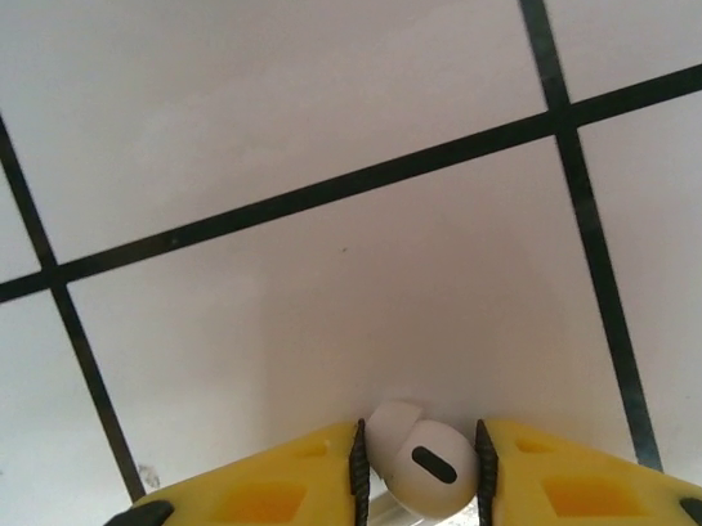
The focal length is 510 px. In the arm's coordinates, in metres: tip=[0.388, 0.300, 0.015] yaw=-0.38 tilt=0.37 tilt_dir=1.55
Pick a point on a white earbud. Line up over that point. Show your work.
White earbud: pixel (436, 468)
Going straight down, the gripper lands at: (423, 448)
Gap right in the picture ≈ 0.003 m
Gap up in the picture ≈ 0.000 m
Picture right, in the arm's axes = (cos(yaw), sin(yaw)) = (cos(-0.38), sin(-0.38)) = (0.929, -0.371)
Picture up, in the arm's axes = (-sin(yaw), cos(yaw)) = (0.371, 0.929)
Move = gap right × picture right + gap up × picture up = 0.003 × (0.929, -0.371) + 0.000 × (0.371, 0.929) = (0.003, -0.001) m
New position = tip + move = (0.388, 0.300) + (0.003, -0.001) = (0.391, 0.299) m
Distance to move = √(0.003² + (-0.001)²) = 0.003 m
Lined up before the move (within 0.02 m)? 0.003 < 0.02, so yes
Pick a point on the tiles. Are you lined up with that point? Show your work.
Tiles: pixel (387, 243)
Going straight down, the gripper lands at: (423, 448)
Gap right in the picture ≈ -0.005 m
Gap up in the picture ≈ 0.038 m
Picture right, in the arm's axes = (cos(yaw), sin(yaw)) = (cos(-0.38), sin(-0.38)) = (0.929, -0.371)
Picture up, in the arm's axes = (-sin(yaw), cos(yaw)) = (0.371, 0.929)
Move = gap right × picture right + gap up × picture up = -0.005 × (0.929, -0.371) + 0.038 × (0.371, 0.929) = (0.009, 0.037) m
New position = tip + move = (0.388, 0.300) + (0.009, 0.037) = (0.397, 0.337) m
Distance to move = √(0.009² + 0.037²) = 0.038 m
Lined up (within 0.02 m)? 0.038 ≥ 0.02, so no
